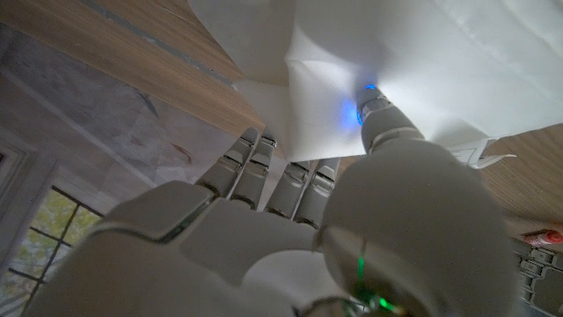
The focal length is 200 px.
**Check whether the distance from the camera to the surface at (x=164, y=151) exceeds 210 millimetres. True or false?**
True

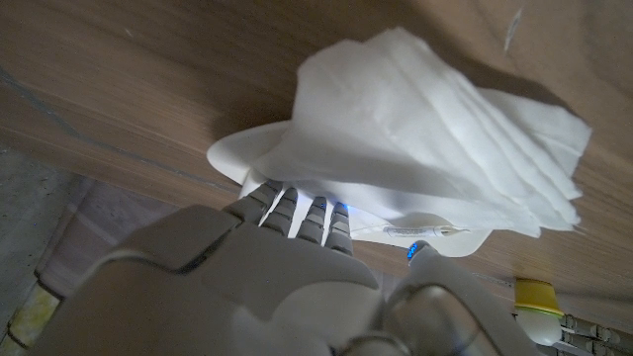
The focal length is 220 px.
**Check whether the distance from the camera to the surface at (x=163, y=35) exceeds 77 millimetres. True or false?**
True

